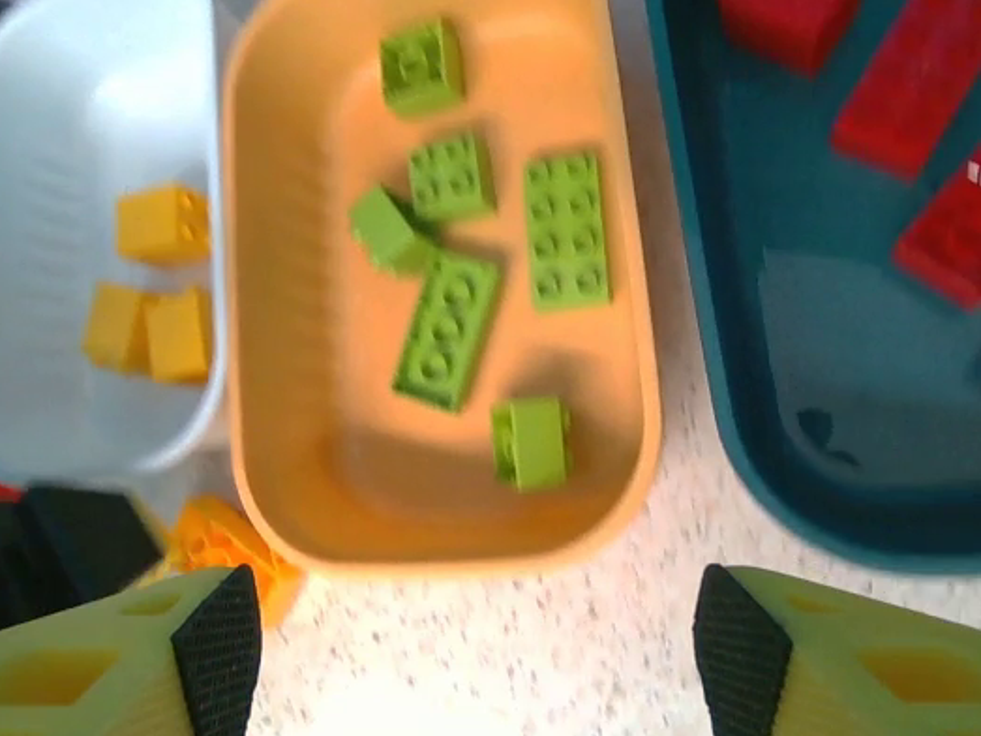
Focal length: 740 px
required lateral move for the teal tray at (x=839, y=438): right
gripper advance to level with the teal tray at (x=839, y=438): 6 inches
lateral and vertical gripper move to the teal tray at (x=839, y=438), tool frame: 5 inches right, 3 inches down
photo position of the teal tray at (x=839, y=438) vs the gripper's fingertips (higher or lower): higher
